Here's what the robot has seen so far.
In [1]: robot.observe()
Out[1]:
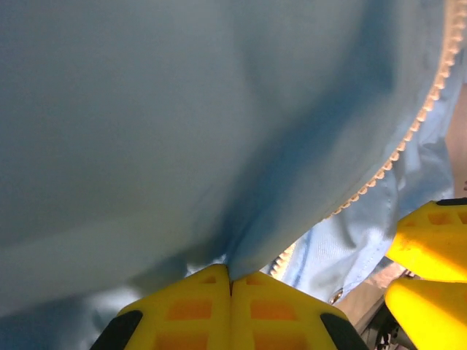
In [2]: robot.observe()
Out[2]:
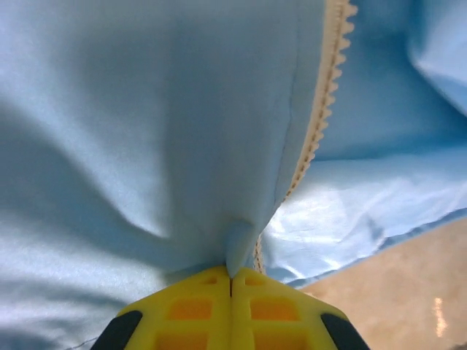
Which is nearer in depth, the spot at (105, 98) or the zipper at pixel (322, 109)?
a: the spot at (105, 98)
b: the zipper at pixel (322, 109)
a
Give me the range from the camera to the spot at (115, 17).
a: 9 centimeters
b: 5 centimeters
a
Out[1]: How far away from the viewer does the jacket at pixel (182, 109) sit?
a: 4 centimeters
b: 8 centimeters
b
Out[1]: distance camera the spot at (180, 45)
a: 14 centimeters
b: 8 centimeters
b
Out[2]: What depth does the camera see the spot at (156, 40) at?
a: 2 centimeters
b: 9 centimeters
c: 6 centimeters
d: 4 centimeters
b
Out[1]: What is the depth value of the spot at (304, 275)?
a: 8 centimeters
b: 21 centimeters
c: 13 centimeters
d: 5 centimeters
c
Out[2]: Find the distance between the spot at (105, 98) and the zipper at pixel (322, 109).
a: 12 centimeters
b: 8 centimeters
b
